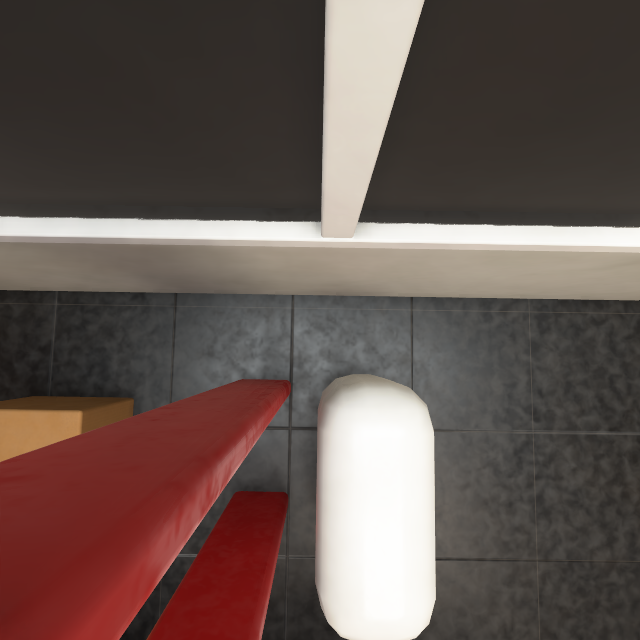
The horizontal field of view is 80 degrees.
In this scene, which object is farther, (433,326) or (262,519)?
(433,326)

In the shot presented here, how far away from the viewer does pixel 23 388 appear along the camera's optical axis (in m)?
1.410

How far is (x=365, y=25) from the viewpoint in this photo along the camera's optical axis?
0.661 feet

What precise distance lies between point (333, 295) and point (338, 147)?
112.5cm

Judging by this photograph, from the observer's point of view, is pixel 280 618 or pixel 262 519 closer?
pixel 262 519

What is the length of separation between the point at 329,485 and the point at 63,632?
80.0 centimetres

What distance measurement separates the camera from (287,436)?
1398 mm

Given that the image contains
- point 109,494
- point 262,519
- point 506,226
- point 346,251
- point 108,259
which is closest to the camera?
point 109,494

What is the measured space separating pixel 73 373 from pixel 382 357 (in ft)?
3.800

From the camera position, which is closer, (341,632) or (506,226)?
(506,226)

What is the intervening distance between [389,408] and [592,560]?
1.156 metres

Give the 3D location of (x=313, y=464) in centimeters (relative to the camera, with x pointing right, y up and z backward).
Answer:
(-2.4, -53.1, -139.0)

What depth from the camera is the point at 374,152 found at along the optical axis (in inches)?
12.93

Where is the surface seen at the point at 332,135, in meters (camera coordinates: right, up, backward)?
(0.010, 0.148, -0.304)

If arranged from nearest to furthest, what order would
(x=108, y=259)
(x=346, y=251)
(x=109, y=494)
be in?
(x=109, y=494)
(x=346, y=251)
(x=108, y=259)

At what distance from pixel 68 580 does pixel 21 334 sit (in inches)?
63.60

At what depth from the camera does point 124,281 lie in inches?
48.01

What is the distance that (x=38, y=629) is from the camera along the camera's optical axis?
14.5 cm

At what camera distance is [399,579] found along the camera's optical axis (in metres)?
0.837

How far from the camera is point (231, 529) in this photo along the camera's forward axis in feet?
3.508

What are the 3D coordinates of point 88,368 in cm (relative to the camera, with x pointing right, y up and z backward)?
(-86.6, -18.2, -141.7)

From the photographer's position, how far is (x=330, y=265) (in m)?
0.951

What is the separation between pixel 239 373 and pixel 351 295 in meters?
0.514
